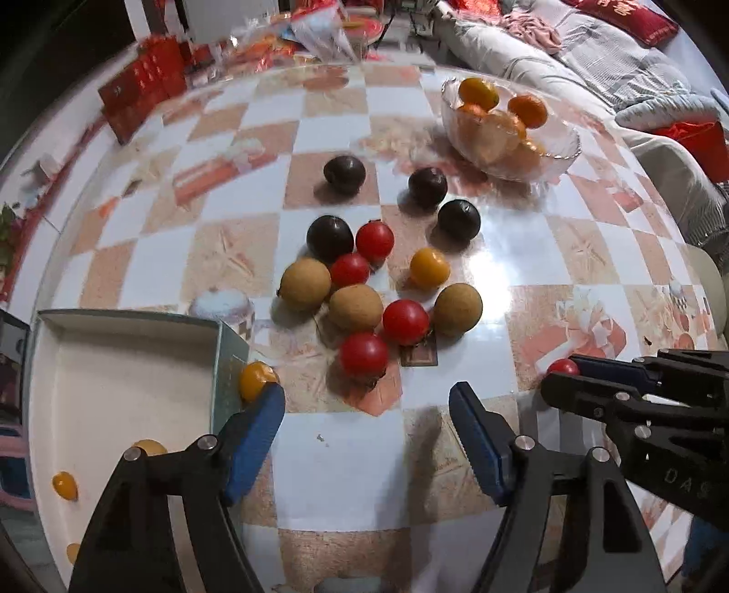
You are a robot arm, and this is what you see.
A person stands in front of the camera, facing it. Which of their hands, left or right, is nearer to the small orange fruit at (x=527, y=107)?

left

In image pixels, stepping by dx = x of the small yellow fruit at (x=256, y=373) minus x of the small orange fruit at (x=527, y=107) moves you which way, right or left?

left

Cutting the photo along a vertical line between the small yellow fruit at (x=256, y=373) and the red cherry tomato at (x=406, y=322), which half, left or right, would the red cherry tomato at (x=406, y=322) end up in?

right

